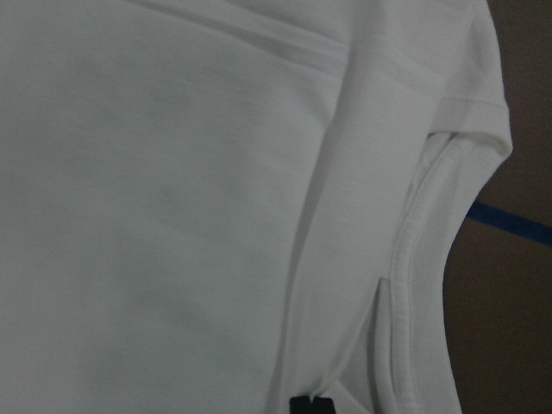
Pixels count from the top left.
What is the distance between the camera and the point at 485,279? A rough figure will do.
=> 0.19 m
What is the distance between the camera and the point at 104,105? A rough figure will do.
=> 0.19 m
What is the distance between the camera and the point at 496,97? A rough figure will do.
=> 0.21 m
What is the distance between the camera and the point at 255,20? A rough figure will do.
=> 0.21 m
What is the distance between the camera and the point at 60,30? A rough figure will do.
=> 0.20 m
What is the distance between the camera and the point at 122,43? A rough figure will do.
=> 0.20 m
